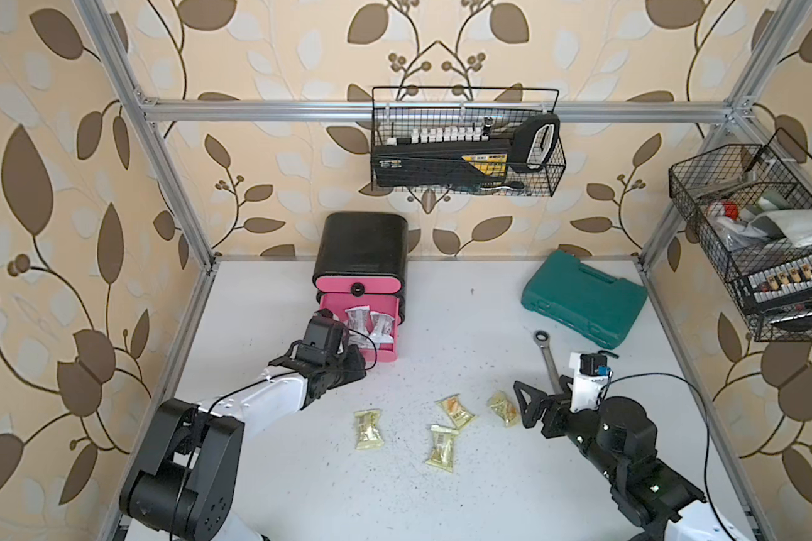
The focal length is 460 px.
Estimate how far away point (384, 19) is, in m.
0.822
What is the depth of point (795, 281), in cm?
68.6
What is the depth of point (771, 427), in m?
0.860
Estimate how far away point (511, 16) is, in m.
0.813
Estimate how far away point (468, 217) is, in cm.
116.2
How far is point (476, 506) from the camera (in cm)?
84.0
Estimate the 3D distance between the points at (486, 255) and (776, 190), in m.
0.618
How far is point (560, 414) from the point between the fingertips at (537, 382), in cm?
10.8
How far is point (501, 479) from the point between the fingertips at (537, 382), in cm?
20.6
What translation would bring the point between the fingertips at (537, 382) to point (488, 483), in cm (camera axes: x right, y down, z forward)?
-7.4, 19.8, 5.4
